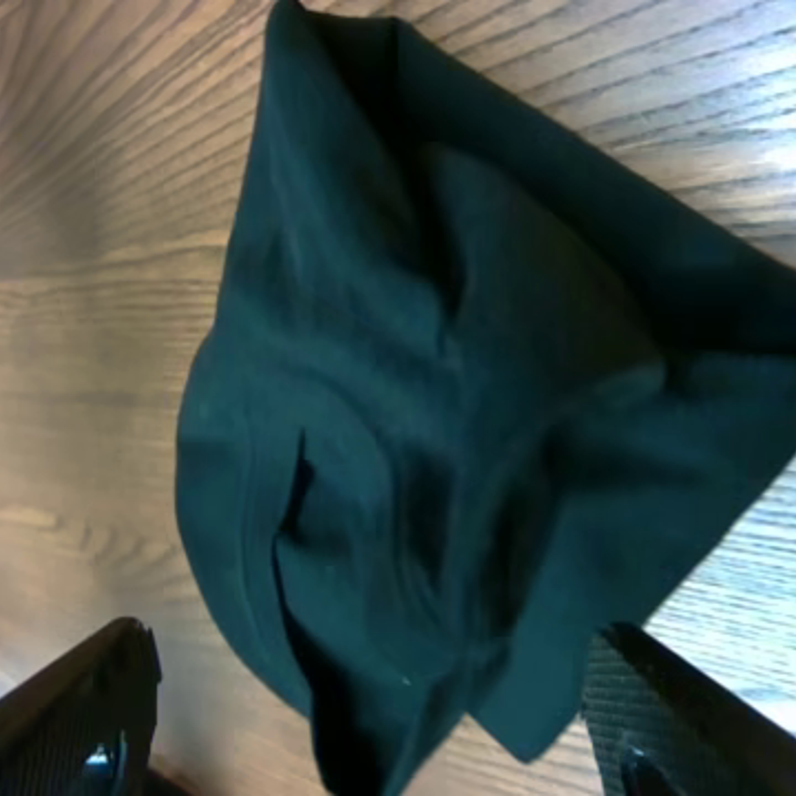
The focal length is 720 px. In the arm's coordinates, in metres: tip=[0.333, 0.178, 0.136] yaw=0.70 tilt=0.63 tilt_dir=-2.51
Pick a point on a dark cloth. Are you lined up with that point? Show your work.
Dark cloth: at (516, 374)
Spot straight below the gripper: (635, 402)
Gap right in the image: about -0.023 m
Gap up in the image: about 0.008 m
Image right, in the arm's axes = (cos(yaw), sin(yaw)) = (cos(0.70), sin(0.70)) = (0.765, 0.644)
Image up, in the arm's axes = (-sin(yaw), cos(yaw)) = (-0.644, 0.765)
Move = gap right * image right + gap up * image up = -0.023 * (0.765, 0.644) + 0.008 * (-0.644, 0.765) = (-0.023, -0.009) m
Target = tip + move = (0.333, 0.178) + (-0.023, -0.009) = (0.310, 0.169) m
Length of the move = sqrt((-0.023)^2 + (-0.009)^2) = 0.025 m
Lined up (within 0.02 m)? 0.025 >= 0.02, so no
